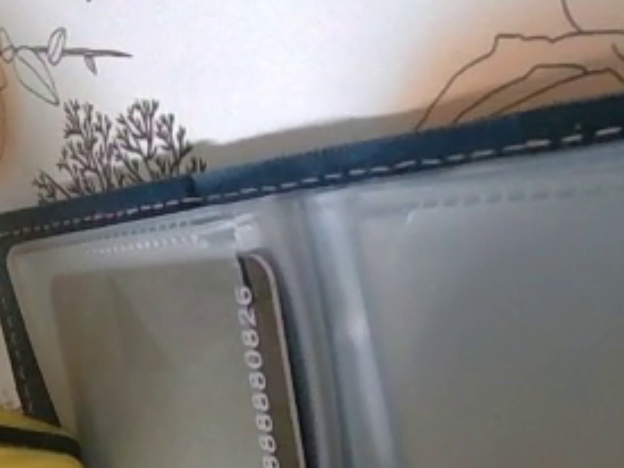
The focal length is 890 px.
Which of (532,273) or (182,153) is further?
(182,153)

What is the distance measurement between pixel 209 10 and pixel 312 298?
0.117 feet

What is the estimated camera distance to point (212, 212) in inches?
3.94

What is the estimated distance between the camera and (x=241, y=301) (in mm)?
95

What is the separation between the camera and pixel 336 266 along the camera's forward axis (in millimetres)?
89

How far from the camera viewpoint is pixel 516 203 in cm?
7.5

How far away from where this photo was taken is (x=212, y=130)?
10.6 centimetres

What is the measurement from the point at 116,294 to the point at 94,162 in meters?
0.02

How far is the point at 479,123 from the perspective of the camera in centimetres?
7.8

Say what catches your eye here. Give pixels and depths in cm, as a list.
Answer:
- pale card [184,432]: 10.9 cm

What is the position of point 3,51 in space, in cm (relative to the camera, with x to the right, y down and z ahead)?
(-4.6, -2.7, 13.3)

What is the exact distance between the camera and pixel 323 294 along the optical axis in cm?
9.0

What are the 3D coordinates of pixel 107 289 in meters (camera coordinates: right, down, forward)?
(-0.027, 0.007, 0.116)

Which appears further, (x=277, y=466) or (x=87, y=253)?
(x=87, y=253)

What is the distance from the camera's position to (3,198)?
0.468ft

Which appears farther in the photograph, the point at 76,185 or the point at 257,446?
the point at 76,185

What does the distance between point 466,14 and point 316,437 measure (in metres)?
0.04
